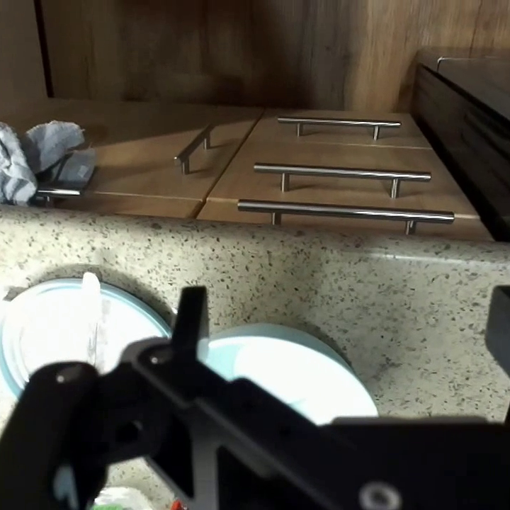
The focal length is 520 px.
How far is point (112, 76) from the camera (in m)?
1.217
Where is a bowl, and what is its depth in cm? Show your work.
Position in the image: (295, 372)
Edges: (218, 332), (377, 409)
Span in pixels = √((377 − 218)² + (409 − 332)²) = 177 px
Real span ≈ 12.8 cm
Distance from the camera = focal length × real span ÷ span in pixels = 520 × 12.8 ÷ 177 = 37.6 cm
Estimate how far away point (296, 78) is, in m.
1.173
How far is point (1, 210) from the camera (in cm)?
46.0
